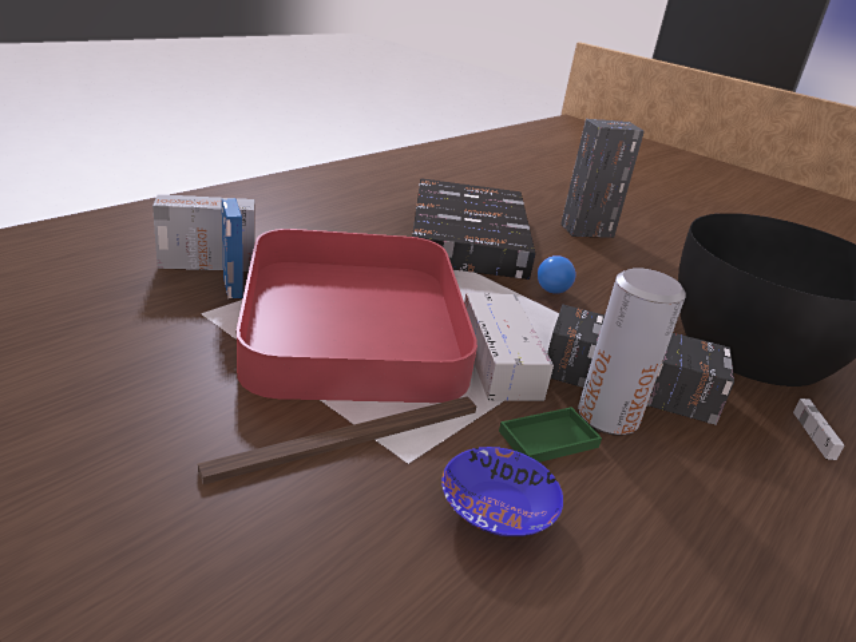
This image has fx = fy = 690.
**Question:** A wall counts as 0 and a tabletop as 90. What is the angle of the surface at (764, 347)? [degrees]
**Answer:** 16 degrees

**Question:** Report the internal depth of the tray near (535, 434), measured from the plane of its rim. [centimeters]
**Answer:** 0.8 cm

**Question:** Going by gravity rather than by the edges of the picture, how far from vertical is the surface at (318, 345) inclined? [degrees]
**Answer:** 90 degrees

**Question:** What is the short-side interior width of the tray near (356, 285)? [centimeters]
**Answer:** 19.8 cm

